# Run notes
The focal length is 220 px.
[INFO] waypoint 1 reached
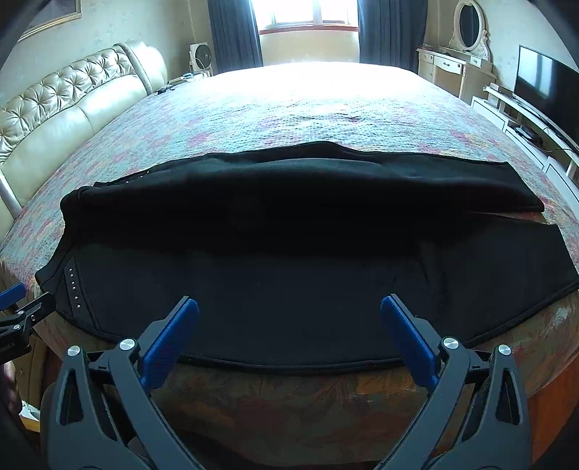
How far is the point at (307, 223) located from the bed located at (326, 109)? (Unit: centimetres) 39.2 cm
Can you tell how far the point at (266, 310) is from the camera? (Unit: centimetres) 17.1 cm
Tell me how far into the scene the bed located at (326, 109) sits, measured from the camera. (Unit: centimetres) 47.9 cm
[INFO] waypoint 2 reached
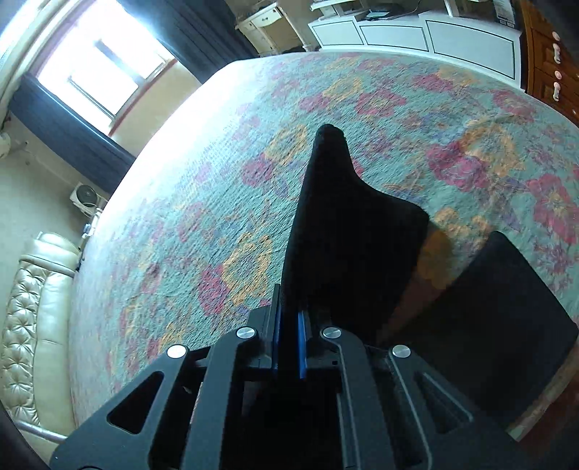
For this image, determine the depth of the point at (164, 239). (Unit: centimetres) 38.7 cm
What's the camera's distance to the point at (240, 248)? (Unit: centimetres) 26.0 cm
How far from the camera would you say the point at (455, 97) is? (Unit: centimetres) 19.4 cm
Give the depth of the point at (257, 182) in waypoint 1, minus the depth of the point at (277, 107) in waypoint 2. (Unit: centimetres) -15.6 cm
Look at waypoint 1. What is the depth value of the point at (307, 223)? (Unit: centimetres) 22.8 cm
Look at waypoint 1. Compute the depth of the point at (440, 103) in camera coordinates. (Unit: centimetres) 56.9 cm
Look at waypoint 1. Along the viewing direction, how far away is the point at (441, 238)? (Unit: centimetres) 20.0 cm
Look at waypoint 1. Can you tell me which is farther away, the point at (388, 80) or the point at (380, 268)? the point at (388, 80)
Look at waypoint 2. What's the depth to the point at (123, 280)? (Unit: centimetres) 44.7 cm
